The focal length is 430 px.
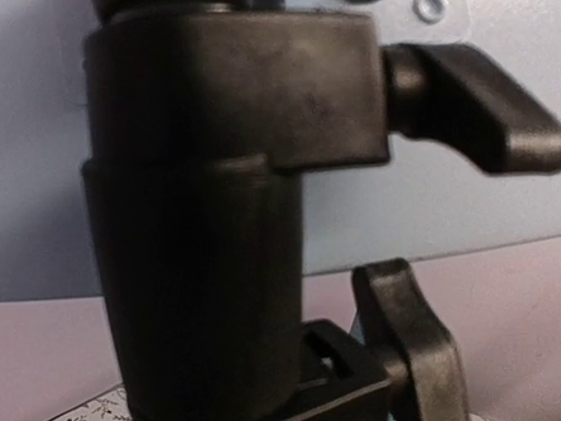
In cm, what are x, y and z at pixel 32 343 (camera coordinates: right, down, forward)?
(-32.0, 17.5, 47.8)

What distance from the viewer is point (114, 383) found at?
61.6cm

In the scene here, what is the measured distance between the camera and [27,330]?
1.541 feet

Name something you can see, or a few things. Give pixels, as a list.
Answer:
- music stand (211, 233)

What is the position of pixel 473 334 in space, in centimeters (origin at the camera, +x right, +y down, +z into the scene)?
(32.2, 20.1, 64.9)

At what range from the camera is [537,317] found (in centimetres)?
58.8

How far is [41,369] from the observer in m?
0.49

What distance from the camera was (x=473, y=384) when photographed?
2.160ft

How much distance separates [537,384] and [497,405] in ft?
0.26

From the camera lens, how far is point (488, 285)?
2.054 feet

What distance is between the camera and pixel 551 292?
1.877 feet

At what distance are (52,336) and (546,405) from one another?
783 millimetres

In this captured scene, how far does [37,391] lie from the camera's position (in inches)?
19.35
